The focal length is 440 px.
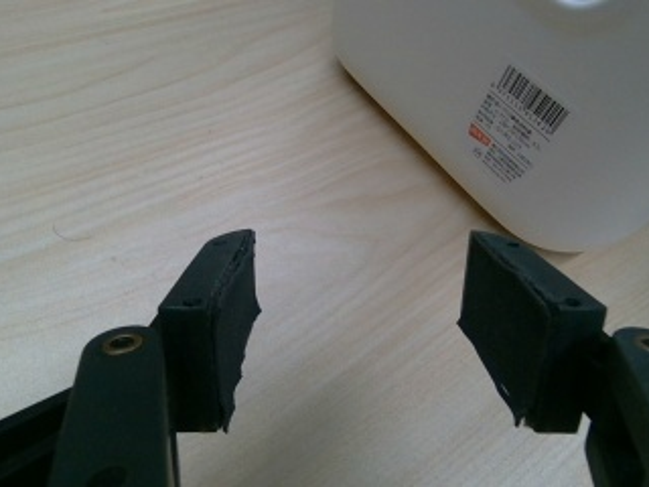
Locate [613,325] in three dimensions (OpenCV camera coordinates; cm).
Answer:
(11.0, 3.1, 16.6)

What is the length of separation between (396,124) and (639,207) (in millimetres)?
106

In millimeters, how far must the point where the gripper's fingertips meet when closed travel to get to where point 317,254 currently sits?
54

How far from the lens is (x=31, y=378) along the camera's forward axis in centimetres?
13.0

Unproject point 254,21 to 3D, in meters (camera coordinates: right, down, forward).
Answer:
(-0.039, -0.124, 0.244)

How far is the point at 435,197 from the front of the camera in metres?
0.189

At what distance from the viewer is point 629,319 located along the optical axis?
16.8cm

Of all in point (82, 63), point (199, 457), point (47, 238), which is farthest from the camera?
point (82, 63)

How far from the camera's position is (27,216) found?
0.524 ft

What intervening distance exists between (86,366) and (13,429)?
0.012 meters

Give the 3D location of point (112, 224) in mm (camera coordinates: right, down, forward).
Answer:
(-78, -7, 162)

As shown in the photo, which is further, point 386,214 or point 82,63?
point 82,63

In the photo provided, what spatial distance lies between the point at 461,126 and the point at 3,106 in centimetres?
19.0

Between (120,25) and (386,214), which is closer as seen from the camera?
(386,214)

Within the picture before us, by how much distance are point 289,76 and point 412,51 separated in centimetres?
7.5

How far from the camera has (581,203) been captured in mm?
145

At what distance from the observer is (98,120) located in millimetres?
189

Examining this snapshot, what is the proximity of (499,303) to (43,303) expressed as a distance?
13.8 cm

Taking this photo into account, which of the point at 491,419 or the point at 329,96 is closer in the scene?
the point at 491,419

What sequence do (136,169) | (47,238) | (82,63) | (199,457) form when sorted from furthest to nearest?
(82,63)
(136,169)
(47,238)
(199,457)

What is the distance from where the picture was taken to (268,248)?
0.164 meters

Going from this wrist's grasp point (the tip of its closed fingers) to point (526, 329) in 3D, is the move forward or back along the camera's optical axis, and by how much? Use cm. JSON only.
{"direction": "back", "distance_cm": 3.5}

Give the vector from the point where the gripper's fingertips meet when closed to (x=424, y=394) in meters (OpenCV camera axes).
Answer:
(0.023, 0.041, 0.028)

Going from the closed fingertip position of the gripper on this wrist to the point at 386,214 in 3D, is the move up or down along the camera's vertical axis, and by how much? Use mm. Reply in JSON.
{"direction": "up", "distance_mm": 20}

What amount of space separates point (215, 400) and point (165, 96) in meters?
0.168

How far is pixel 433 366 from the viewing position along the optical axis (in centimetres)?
14.7

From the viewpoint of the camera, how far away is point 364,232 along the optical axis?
0.174 meters
